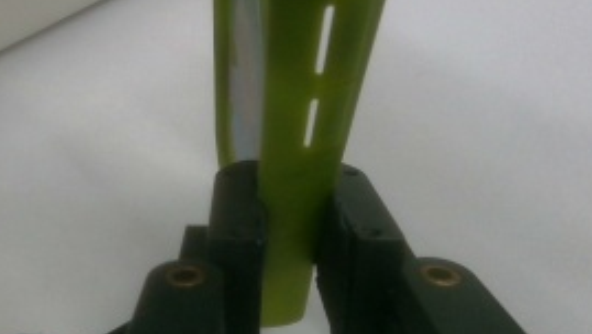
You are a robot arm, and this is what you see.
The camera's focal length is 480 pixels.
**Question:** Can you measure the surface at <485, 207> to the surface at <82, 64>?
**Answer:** 22.1 centimeters

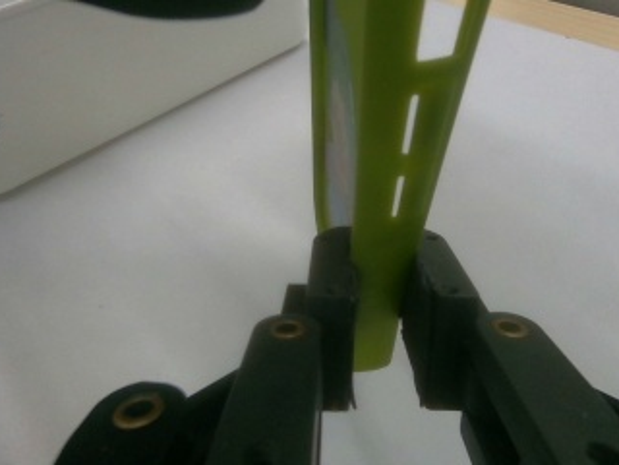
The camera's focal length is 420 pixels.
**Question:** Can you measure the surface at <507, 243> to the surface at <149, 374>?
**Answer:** 17.5 centimeters

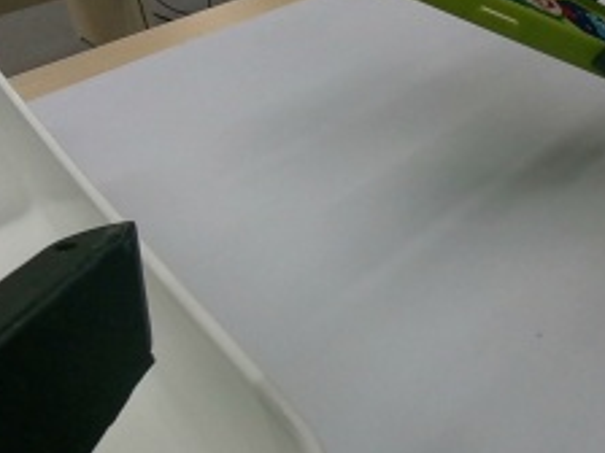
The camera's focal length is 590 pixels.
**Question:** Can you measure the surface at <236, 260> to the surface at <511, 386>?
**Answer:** 13.5 centimeters

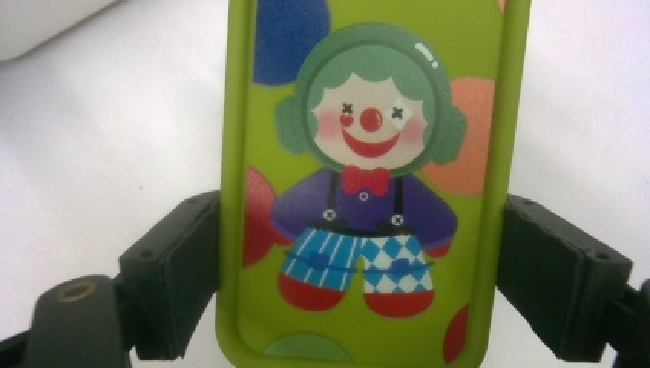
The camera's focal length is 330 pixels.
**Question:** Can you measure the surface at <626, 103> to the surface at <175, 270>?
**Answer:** 25.1 centimeters

